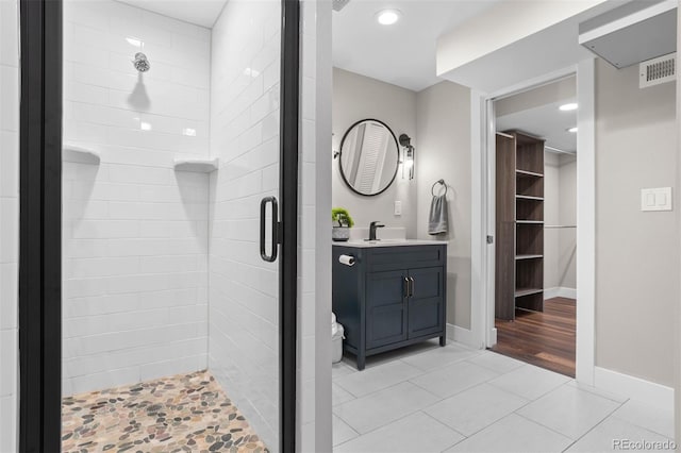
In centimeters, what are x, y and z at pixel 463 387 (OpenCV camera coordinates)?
(77, 100, 231)

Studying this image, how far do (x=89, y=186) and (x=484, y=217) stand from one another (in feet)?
9.09

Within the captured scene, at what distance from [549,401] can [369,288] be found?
1247 millimetres

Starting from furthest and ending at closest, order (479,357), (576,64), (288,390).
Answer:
(479,357)
(576,64)
(288,390)

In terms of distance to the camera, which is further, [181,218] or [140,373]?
[181,218]

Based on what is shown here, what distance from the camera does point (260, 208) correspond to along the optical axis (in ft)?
4.66

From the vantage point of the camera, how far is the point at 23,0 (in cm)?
83

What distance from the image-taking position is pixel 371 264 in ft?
8.68

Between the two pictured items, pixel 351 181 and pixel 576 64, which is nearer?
pixel 576 64

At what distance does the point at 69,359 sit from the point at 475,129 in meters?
3.05

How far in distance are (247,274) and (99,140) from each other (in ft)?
2.45

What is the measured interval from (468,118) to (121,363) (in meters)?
3.01

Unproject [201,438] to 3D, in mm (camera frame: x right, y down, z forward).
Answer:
(-612, 935, 1632)

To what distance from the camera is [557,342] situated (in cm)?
318

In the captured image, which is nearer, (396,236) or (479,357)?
(479,357)

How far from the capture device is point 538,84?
107 inches

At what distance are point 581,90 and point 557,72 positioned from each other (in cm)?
27

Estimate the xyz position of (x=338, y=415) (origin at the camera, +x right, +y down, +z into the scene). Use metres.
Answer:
(-0.01, 1.01, 1.99)

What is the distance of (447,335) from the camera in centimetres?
336

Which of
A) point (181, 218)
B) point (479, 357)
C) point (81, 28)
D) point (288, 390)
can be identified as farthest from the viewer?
point (479, 357)

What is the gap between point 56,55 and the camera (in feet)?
2.85

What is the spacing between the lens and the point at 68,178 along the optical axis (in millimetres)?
950

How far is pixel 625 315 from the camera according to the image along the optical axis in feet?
7.14
